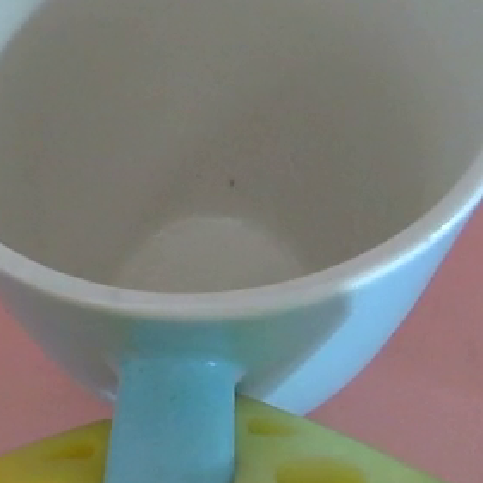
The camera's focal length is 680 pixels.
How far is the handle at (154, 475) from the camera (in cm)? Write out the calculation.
Actual size ≈ 1.2 cm
Edges: (107, 471), (230, 482)
Apparent size = √((230 - 107)² + (482 - 471)²) = 123 px
Distance = focal length × actual size / apparent size = 680 × 1.2 / 123 = 6.6 cm
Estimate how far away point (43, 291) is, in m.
0.07
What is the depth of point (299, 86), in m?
0.13
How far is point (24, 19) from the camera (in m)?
0.12
